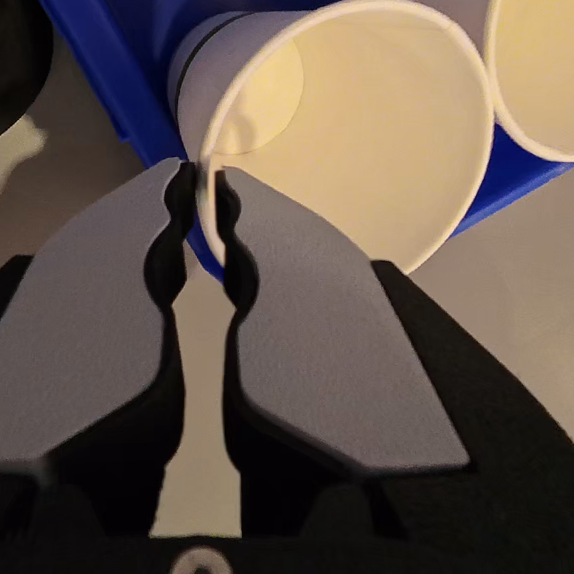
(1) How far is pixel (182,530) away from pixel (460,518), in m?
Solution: 0.345
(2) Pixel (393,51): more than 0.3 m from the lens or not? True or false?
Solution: False
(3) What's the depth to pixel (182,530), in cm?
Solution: 37.1
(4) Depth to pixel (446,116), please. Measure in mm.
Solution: 161
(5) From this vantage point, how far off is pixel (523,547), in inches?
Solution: 2.5
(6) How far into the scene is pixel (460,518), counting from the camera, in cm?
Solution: 6.6
